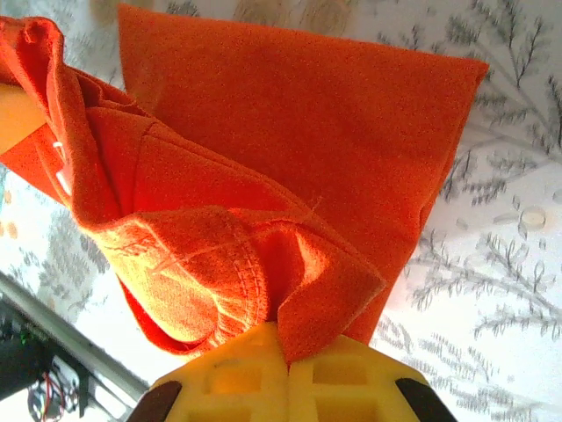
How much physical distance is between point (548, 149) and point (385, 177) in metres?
0.067

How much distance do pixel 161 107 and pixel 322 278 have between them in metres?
0.164

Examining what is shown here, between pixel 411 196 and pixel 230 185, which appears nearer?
pixel 230 185

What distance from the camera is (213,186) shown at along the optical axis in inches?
4.81

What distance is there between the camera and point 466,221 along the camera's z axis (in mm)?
160

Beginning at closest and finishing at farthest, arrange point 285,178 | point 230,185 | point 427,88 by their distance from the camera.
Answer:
point 230,185 < point 427,88 < point 285,178

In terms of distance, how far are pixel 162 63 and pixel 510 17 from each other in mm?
176

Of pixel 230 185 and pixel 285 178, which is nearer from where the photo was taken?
pixel 230 185

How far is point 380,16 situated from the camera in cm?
16.4

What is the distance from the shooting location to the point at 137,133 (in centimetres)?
13.2

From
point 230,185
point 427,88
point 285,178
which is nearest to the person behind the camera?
point 230,185

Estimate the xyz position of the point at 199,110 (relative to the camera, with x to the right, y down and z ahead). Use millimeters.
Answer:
(-46, -55, 187)

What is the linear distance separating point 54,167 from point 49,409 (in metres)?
0.396

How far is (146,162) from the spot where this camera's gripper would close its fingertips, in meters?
0.083

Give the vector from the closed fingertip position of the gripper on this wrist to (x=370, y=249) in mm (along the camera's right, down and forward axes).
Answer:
(37, -19, 59)

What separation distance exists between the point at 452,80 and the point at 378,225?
70 mm

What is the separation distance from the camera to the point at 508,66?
0.467 ft

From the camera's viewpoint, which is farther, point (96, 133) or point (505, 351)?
point (505, 351)

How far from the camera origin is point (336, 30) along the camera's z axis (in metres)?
0.175

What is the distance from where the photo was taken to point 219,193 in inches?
4.78

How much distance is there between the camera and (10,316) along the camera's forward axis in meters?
0.439

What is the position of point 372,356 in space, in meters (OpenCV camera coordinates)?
(0.019, 0.031, 0.072)

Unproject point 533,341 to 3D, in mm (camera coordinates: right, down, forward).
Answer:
(114, 60, 155)

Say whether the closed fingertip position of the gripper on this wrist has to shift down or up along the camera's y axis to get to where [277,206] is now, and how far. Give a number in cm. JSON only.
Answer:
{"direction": "up", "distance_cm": 3.7}

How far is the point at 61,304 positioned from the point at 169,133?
13.43 inches

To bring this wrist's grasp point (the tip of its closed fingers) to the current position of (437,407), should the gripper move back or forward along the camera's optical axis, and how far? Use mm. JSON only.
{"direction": "back", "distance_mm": 39}

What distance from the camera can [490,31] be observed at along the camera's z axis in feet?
0.471
